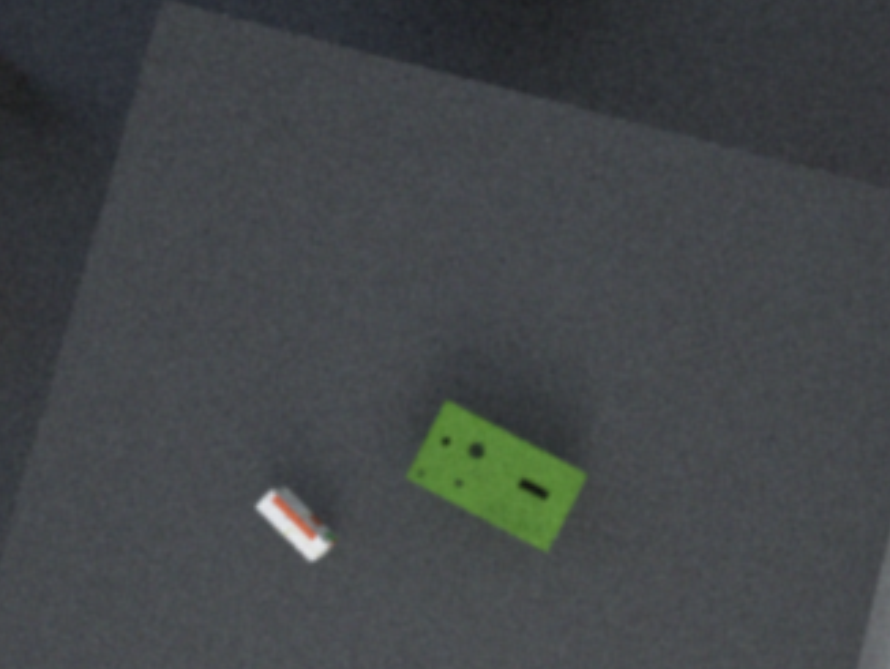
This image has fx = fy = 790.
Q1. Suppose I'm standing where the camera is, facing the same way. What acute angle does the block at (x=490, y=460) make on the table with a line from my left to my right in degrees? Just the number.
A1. 28

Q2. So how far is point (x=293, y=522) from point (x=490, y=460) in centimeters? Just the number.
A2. 22.1

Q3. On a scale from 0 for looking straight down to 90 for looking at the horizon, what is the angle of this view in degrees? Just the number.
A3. 9

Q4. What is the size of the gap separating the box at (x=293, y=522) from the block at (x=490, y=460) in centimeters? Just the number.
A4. 11.2

